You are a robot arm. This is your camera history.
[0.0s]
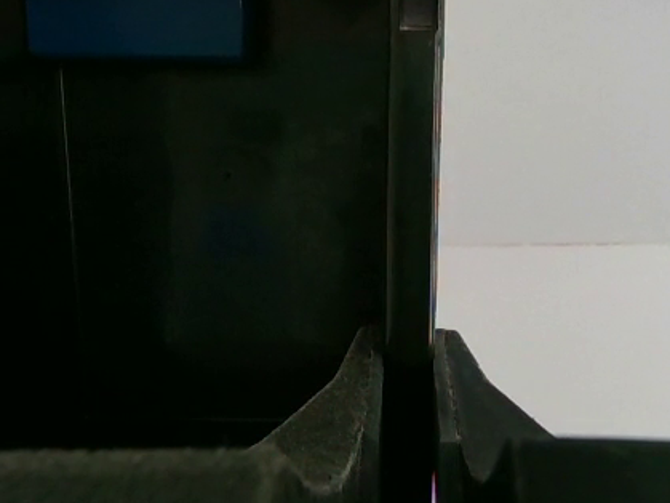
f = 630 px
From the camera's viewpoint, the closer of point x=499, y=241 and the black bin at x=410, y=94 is the black bin at x=410, y=94.
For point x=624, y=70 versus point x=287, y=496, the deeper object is point x=624, y=70.
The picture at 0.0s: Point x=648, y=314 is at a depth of 43.7 cm.
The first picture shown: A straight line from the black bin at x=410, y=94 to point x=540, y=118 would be 36.5 cm long.
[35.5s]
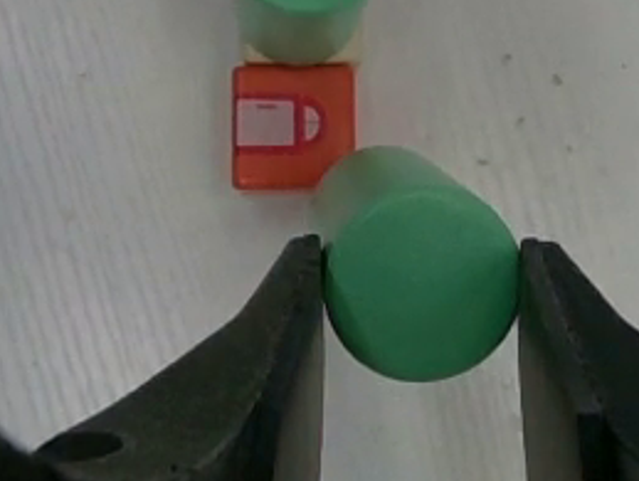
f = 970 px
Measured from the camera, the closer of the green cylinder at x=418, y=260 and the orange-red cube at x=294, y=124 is the green cylinder.
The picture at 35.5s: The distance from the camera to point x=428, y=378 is 14.6 cm.
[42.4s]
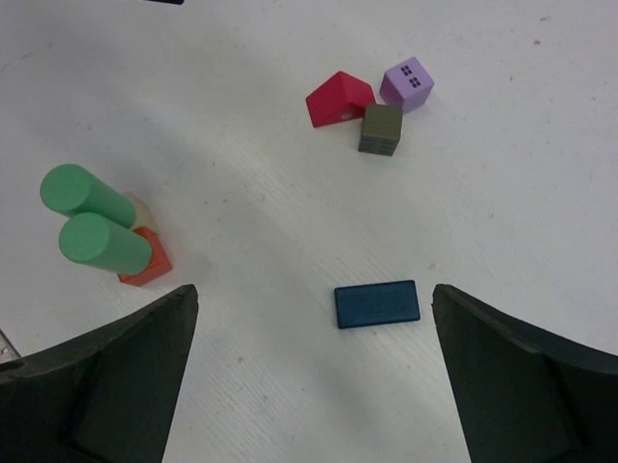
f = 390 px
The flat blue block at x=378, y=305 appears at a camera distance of 27.8 cm.
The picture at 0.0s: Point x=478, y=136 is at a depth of 45.3 cm.
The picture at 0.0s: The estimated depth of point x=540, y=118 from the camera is 43.8 cm.
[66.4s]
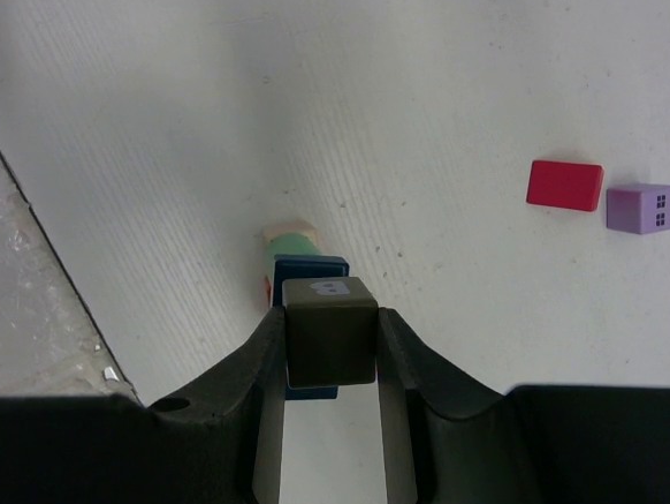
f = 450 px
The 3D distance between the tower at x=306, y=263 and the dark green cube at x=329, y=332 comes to 4.2 cm.
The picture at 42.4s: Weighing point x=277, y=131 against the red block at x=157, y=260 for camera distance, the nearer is the red block at x=157, y=260.
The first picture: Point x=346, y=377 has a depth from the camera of 10.9 cm.
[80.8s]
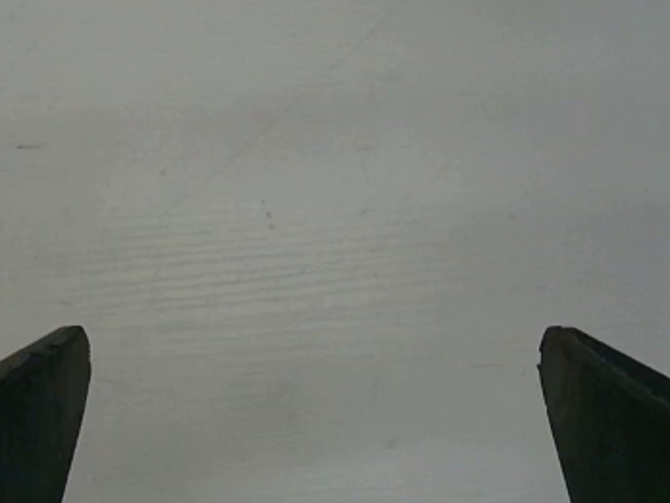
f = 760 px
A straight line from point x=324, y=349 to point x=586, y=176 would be 13.1 cm long.
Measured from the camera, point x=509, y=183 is 30.9 cm away.
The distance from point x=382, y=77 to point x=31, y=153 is 14.1 cm.
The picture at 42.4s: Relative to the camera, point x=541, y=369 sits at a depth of 7.6 cm.
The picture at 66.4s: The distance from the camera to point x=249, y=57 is 25.3 cm.
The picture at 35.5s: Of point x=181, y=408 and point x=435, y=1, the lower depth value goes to point x=181, y=408.
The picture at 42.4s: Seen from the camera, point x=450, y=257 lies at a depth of 30.0 cm.
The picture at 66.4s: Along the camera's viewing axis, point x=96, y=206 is 25.2 cm out.
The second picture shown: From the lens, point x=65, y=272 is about 25.8 cm away.
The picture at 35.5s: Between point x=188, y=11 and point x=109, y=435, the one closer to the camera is point x=109, y=435.
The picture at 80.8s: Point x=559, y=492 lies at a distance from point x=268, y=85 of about 19.4 cm.
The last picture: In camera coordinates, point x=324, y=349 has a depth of 28.7 cm.
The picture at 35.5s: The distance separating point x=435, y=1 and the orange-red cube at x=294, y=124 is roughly 6.1 cm.
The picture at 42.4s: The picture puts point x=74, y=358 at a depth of 8.2 cm.
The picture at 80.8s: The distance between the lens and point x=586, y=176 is 31.4 cm.
